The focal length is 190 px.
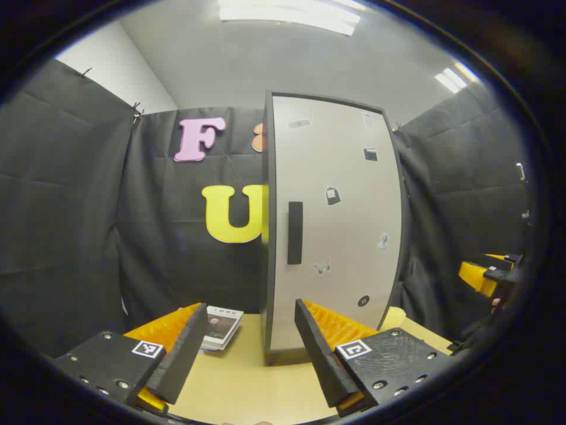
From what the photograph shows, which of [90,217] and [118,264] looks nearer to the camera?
[90,217]

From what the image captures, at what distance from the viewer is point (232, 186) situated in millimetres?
953

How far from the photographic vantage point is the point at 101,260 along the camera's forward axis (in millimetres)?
568

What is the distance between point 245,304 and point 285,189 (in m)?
0.800

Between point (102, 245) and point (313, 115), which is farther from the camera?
point (102, 245)

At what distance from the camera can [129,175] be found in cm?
78.3

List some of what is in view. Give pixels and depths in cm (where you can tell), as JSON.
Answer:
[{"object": "wooden table", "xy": [240, 383]}, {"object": "tall pale cabinet", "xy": [341, 177], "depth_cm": 44.9}, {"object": "black handle", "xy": [294, 232], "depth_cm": 38.7}]

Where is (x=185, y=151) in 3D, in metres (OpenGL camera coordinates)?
(-0.549, 0.410, -0.930)

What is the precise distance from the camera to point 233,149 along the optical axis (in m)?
0.998

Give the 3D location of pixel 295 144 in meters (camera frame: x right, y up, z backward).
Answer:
(0.036, 0.185, -0.431)

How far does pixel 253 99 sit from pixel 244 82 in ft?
1.268

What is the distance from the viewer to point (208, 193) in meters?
0.913

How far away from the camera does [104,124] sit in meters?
0.578

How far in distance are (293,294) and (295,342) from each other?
0.198 metres

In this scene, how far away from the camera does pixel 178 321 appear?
0.310 feet

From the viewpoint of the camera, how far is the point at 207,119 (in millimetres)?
987

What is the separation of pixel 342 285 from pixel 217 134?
1076 mm

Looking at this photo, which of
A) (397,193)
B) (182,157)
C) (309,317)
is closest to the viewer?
(309,317)
